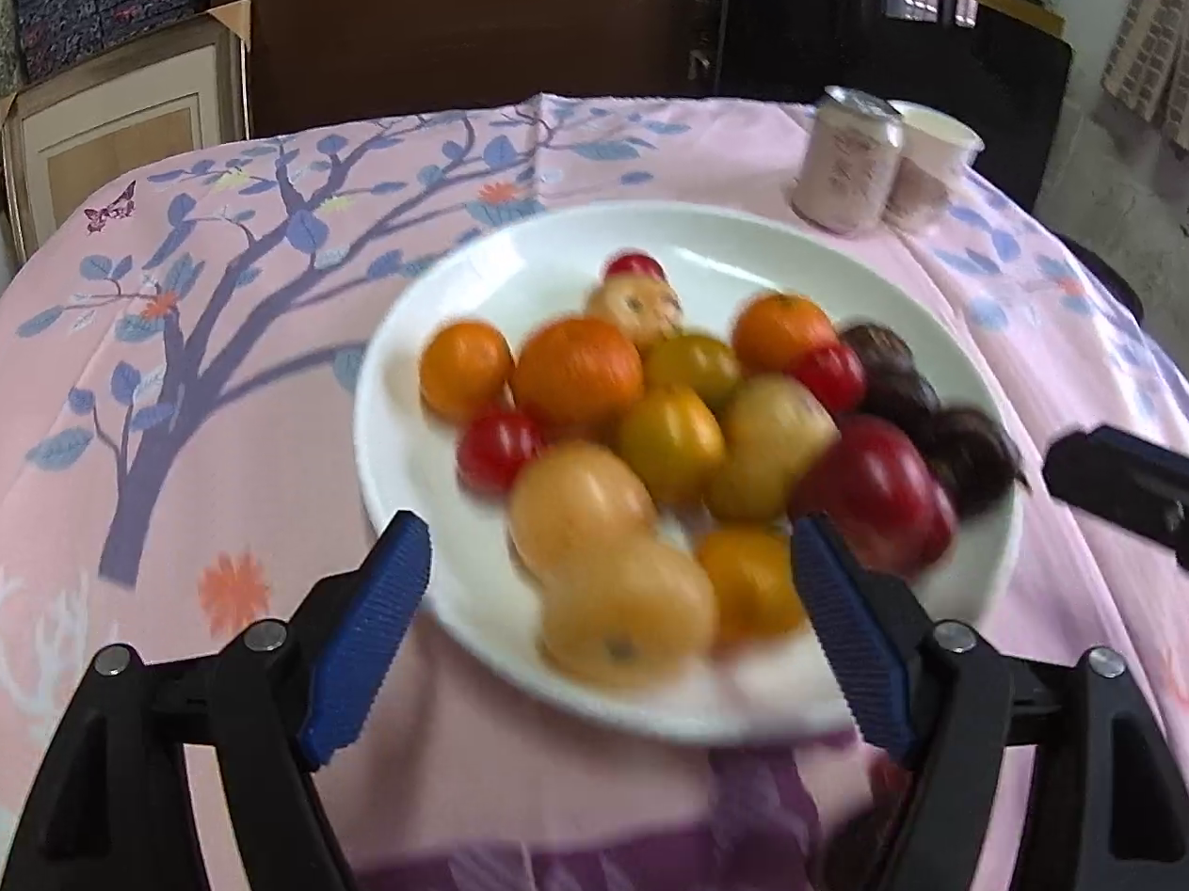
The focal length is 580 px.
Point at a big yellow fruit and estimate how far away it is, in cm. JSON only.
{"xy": [672, 447], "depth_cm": 17.6}
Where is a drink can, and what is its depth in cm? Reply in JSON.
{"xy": [855, 145], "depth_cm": 32.5}
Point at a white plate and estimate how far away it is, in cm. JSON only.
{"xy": [531, 272], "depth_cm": 26.8}
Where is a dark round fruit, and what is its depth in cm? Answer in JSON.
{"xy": [971, 455], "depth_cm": 17.3}
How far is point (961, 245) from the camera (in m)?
0.37
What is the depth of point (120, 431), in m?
0.20
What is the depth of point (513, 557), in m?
0.18
